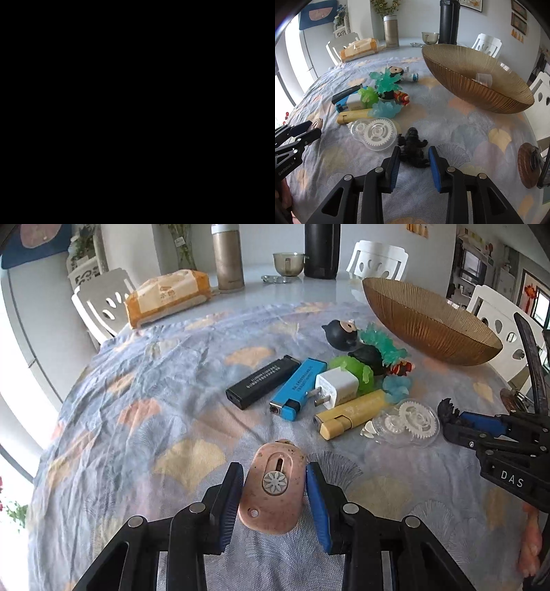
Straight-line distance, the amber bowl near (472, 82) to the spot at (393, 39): 0.51 m.
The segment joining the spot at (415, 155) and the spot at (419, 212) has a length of 0.07 m.
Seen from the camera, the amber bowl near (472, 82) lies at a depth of 0.10 m.
